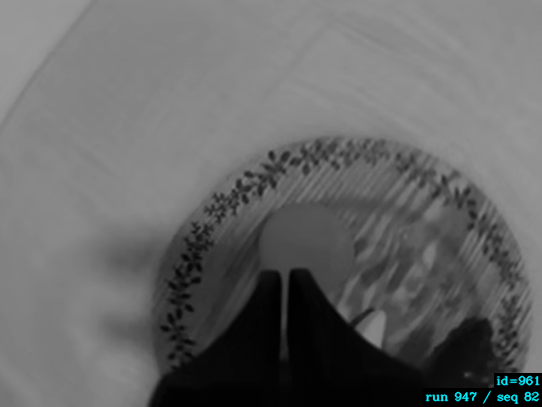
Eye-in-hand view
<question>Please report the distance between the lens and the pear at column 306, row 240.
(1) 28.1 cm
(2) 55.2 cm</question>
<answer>1</answer>
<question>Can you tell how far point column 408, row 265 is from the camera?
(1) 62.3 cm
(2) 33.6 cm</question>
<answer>2</answer>
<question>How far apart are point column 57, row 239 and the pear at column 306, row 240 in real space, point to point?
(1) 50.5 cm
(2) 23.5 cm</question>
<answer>2</answer>
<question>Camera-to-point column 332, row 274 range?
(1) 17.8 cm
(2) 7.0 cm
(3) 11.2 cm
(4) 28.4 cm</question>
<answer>4</answer>
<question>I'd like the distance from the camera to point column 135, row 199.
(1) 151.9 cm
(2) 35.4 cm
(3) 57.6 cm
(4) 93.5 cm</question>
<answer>2</answer>
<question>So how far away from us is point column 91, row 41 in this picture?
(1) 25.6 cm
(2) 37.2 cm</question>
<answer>2</answer>
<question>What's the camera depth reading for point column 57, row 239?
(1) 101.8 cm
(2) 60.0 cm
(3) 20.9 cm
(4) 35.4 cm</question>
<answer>4</answer>
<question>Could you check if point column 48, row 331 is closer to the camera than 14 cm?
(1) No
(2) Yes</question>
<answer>1</answer>
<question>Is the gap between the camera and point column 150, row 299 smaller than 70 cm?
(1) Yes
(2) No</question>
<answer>1</answer>
